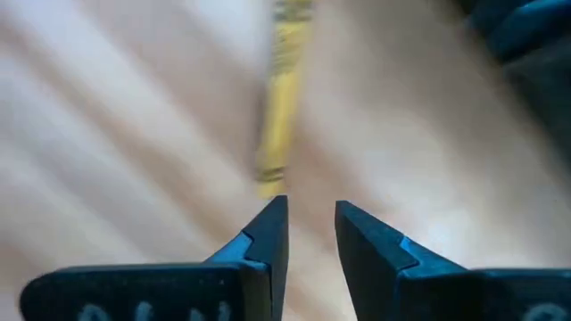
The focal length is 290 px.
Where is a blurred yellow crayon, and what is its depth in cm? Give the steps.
Location: (281, 116)
Opposite edges: (268, 96), (296, 100)
Size in the image = √((296 - 268)² + (100 - 96)²) = 28 px
Actual size ≈ 1.1 cm
Depth = focal length × actual size / size in the image = 290 × 1.1 / 28 = 11.4 cm
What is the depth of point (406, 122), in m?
0.110
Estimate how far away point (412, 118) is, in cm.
10.9
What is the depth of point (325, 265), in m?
0.146
